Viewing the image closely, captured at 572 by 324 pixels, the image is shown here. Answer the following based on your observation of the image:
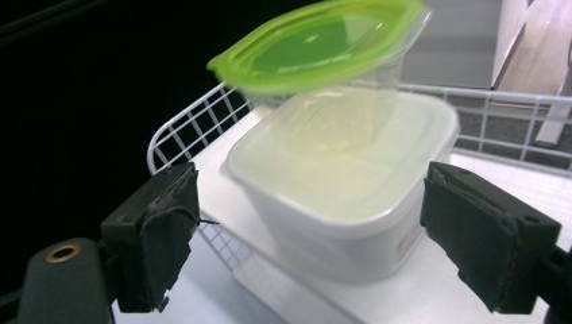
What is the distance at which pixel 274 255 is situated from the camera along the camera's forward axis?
0.207 meters

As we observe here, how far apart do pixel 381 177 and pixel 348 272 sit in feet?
0.202

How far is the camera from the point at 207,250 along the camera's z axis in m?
0.499

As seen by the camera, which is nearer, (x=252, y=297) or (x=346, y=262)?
(x=346, y=262)

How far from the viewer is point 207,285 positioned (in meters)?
0.446

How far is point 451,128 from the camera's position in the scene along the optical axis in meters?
0.160

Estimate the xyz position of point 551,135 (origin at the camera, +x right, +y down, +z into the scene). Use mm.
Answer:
(1075, -105, 1179)

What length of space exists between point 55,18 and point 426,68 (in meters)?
1.641

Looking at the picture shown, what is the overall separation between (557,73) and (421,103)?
6.005ft

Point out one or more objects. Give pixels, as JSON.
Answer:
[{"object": "green-lidded cup", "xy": [324, 46]}]

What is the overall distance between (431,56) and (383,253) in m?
1.703

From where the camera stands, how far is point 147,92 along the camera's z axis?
105.8cm

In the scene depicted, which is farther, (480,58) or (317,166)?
(480,58)

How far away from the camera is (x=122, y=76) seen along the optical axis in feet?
3.244

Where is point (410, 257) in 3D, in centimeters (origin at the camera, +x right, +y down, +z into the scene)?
(7.6, 5.8, 17.7)

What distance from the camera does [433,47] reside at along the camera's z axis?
152.4 cm

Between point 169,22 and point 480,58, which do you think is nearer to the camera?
point 169,22

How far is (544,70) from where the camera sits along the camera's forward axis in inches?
58.71
